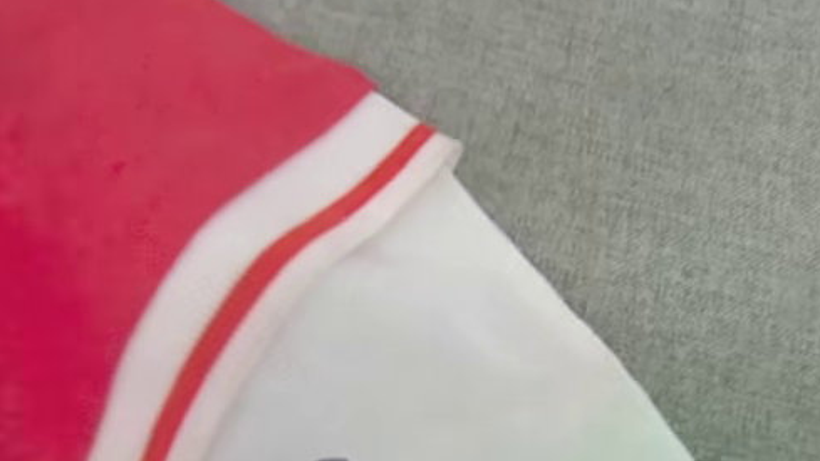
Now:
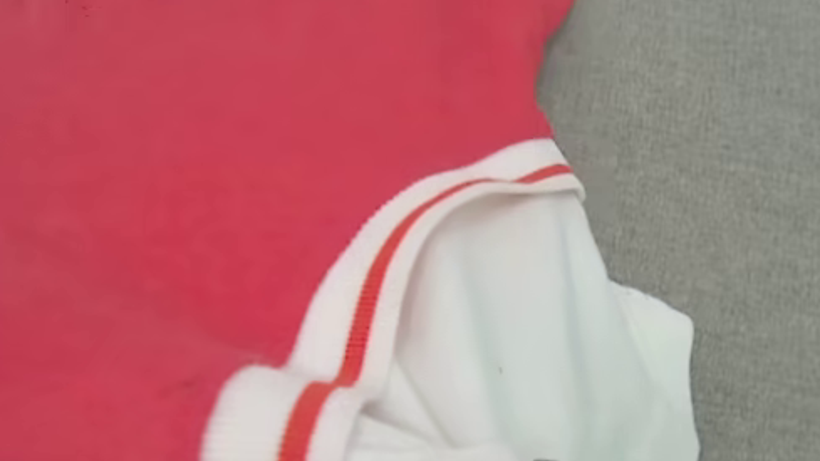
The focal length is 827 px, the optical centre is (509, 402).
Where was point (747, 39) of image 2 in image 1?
[772, 251]
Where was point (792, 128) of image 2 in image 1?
out of view
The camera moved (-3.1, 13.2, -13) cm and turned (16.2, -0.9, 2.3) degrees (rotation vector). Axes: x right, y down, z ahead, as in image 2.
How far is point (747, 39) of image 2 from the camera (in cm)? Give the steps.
Same point in image 1: (772, 251)
Lens distortion: small
Corrected for the turn = (772, 251) rotated by (-16.2, 0.9, -2.3) degrees = (781, 476)
Shift in y = 476 - 39 = 437 px
Pixels from centre = 476 - 402 = 74 px
Depth = (focal length * move down - pixels from centre * move ahead) / shift = (827 * 13.2 - 74 * (-13)) / 437 = (10916.4 - (-962)) / 437 = 11878.4 / 437 = 27.2 cm
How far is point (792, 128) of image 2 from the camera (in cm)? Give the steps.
Same point in image 1: out of view, so can't triangulate
Depth ~ 25.5 cm
